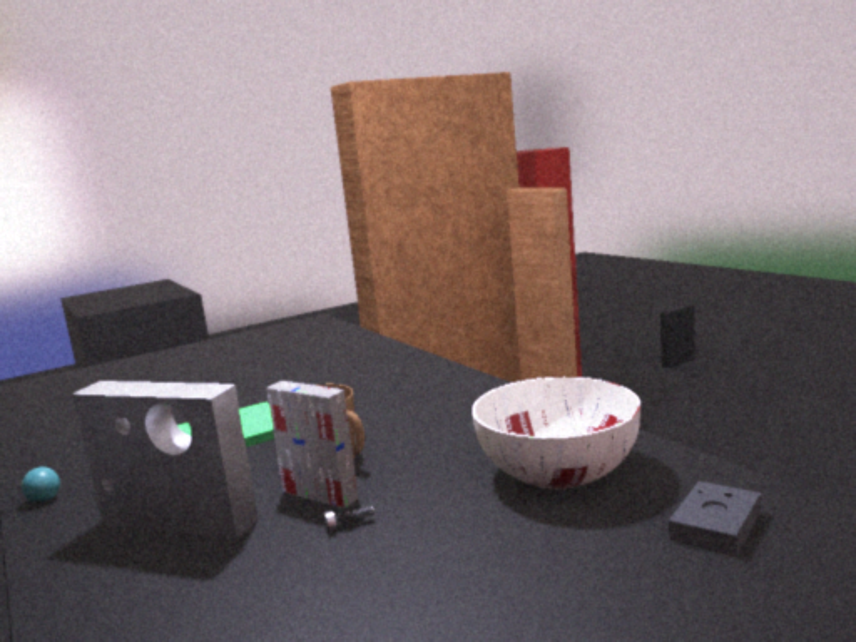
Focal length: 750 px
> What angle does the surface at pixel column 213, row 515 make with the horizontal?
90 degrees.
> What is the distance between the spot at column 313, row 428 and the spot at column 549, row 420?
11.0 in.
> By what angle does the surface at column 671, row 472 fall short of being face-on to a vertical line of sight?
0 degrees.
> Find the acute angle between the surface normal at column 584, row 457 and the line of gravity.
78 degrees.
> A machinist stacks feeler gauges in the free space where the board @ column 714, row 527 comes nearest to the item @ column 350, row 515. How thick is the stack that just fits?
11.1 in.
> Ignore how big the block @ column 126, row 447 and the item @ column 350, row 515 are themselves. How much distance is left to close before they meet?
3.1 in.
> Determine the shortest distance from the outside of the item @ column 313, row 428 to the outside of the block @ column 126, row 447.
2.2 in.
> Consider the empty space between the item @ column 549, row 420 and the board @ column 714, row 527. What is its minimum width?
2.8 in.
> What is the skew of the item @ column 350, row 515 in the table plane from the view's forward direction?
72 degrees.
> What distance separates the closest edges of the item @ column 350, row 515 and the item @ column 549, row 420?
5.1 in.
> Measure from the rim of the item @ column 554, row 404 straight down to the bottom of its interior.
2.8 in.
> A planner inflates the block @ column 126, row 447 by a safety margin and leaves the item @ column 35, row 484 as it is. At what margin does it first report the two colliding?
3.9 in.
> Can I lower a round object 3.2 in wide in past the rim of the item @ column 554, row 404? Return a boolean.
True
